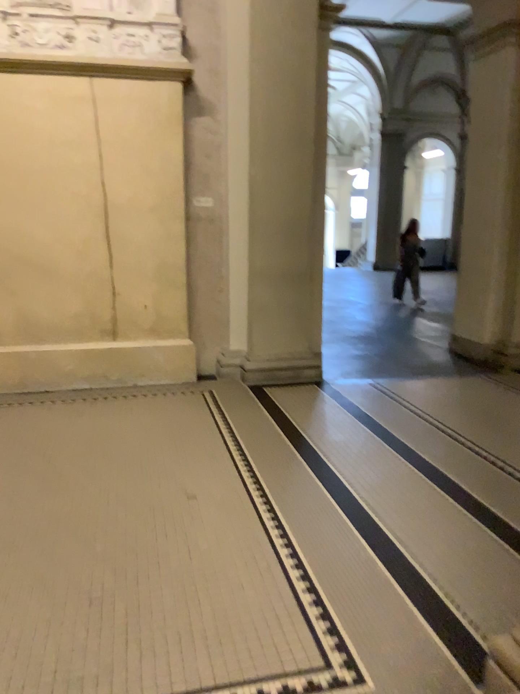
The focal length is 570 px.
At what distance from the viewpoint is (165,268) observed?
16.3ft

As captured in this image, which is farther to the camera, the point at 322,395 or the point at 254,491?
the point at 322,395

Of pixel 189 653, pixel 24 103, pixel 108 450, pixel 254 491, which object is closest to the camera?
pixel 189 653

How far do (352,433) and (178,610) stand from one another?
6.75 ft

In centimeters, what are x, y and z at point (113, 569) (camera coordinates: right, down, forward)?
(-61, 92, 235)

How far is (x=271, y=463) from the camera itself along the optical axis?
134 inches

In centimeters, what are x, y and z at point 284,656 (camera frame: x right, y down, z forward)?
(8, 102, 188)

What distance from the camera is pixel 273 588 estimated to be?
2.23m

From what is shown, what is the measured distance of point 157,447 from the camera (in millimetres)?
3646

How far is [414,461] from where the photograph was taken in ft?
11.3

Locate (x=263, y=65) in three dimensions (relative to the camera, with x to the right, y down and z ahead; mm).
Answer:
(13, -2302, 4703)

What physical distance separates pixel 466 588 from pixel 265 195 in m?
3.57

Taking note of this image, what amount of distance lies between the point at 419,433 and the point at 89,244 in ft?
9.96

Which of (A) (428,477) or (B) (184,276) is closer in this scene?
(A) (428,477)

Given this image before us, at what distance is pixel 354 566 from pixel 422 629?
417 millimetres

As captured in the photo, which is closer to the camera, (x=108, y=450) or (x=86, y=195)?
(x=108, y=450)

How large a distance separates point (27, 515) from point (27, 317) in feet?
7.84

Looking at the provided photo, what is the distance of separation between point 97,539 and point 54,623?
55cm

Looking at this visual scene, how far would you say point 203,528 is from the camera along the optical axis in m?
2.66

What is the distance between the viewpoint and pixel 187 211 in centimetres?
490

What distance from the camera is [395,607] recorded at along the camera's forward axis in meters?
2.13

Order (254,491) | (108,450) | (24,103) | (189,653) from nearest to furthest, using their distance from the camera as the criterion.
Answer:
(189,653) → (254,491) → (108,450) → (24,103)

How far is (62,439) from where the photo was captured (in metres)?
3.79
